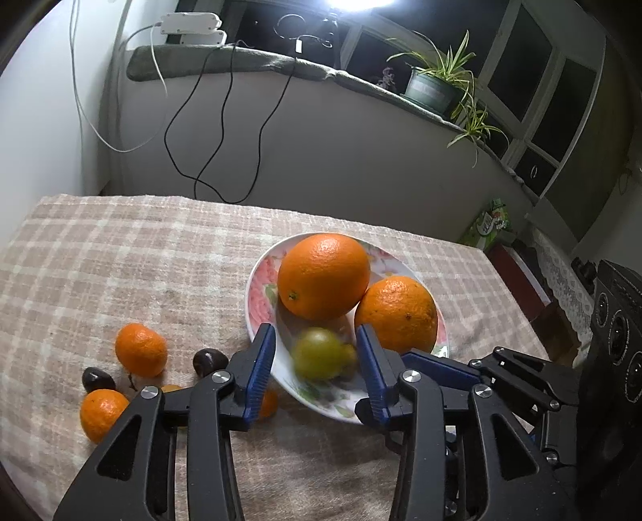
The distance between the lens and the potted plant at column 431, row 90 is 47.9 cm.
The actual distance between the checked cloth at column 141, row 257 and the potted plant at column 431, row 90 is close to 71.9 cm.
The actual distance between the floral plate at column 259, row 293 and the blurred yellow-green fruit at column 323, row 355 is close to 6.7 cm.
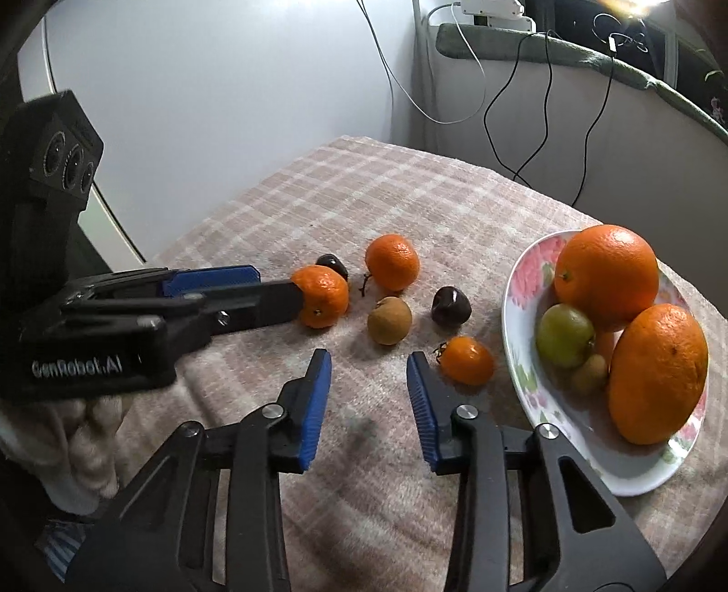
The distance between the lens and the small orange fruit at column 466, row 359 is 13.1 cm.
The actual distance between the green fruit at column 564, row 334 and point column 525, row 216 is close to 15.7 cm.
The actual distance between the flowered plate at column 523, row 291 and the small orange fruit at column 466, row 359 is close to 5.3 cm.
